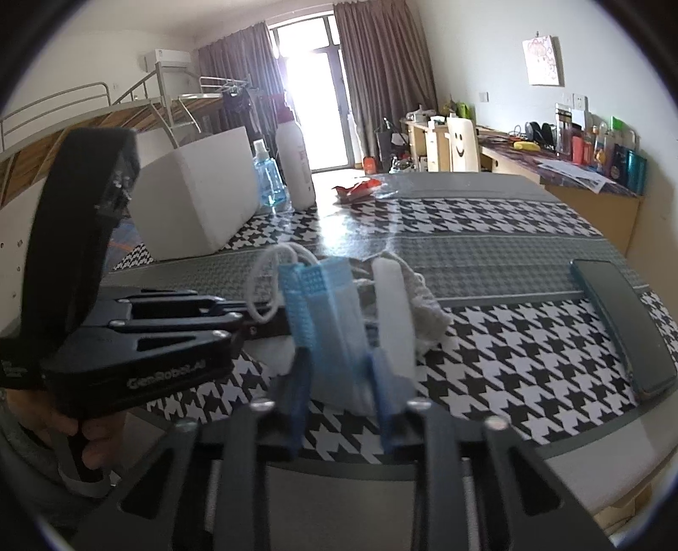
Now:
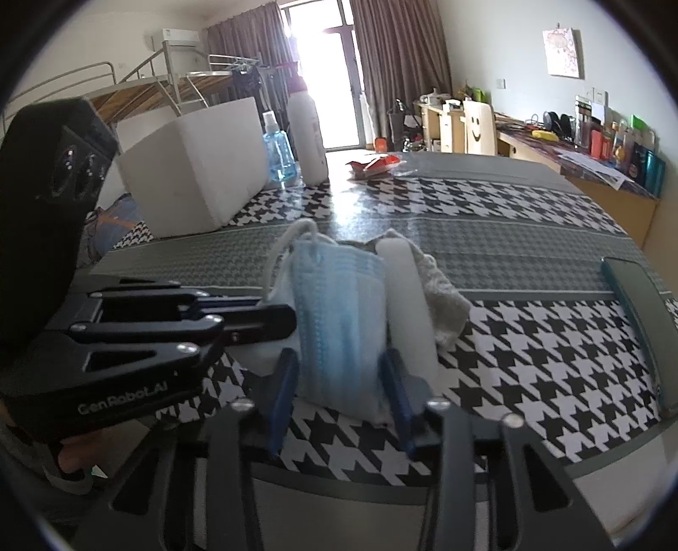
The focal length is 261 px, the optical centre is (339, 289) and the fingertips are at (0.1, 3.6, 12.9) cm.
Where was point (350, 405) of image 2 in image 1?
[336, 398]
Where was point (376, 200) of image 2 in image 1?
[358, 222]
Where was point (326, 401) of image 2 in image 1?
[312, 394]
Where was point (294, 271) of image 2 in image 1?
[287, 290]
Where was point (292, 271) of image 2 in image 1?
[285, 290]
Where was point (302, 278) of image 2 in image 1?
[295, 296]
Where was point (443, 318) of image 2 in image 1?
[423, 327]
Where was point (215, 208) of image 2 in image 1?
[211, 232]
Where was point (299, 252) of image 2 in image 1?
[291, 273]
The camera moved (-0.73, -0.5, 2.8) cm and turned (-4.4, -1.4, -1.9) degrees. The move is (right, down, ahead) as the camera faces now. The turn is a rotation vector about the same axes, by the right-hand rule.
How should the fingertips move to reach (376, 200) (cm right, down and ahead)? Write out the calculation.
Match in image 1: (358, 222)
Lens distortion: small
Corrected for the turn = (358, 222) rotated by (4.4, 1.4, 1.9) degrees = (368, 201)
Disparity in x = 368 - 376 = -8 px, too small to triangulate
Depth: about 29.4 cm
Right of the camera: about 4.4 cm
Down from the camera: about -10.5 cm
From the fingertips = (right, down, depth) - fingertips = (4.4, -10.5, 29.4) - (0.1, 3.6, 12.9) = (4.3, -14.1, 16.5) cm
Between the fingers? no
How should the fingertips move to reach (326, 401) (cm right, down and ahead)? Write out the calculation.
Match in image 1: (312, 394)
Lens distortion: small
Corrected for the turn = (312, 394) rotated by (4.4, 1.4, 1.9) degrees = (316, 370)
Disparity in y = 370 - 401 = -31 px
Pixels from centre = 370 - 289 = 81 px
Depth = (focal length * move down - pixels from centre * move ahead) / disparity = (261 * (-0.5) - 81 * 2.8) / (-31) = (-130.5 - 226.8) / (-31) = -357.3 / (-31) = 11.5 cm
Right of the camera: about -0.6 cm
Down from the camera: about 5.3 cm
From the fingertips = (right, down, depth) - fingertips = (-0.6, 5.3, 11.5) - (0.1, 3.6, 12.9) = (-0.7, 1.7, -1.4) cm
Between the fingers? maybe
